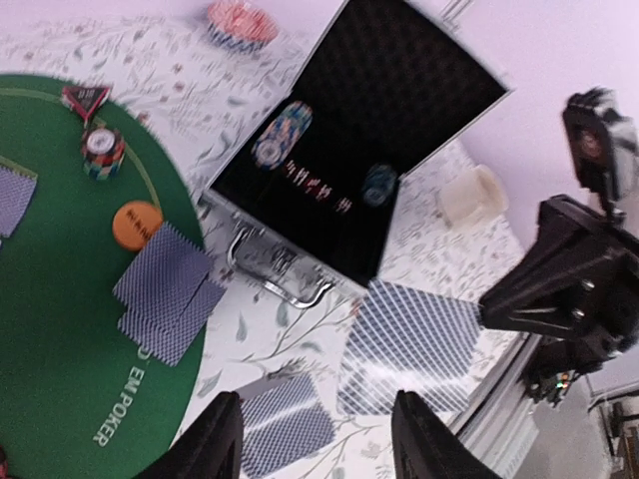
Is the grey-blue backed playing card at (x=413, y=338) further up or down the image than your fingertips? The grey-blue backed playing card at (x=413, y=338) is further up in the image.
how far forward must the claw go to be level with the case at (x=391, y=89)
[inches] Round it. About 14 inches along the axis.
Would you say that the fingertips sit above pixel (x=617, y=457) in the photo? Yes.
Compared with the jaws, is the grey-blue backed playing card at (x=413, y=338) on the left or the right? The grey-blue backed playing card at (x=413, y=338)? right.
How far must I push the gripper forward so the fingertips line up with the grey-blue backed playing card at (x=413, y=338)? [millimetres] About 41 millimetres along the axis.
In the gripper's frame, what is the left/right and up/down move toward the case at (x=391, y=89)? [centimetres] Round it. You'd move 9 centimetres right and 8 centimetres up.
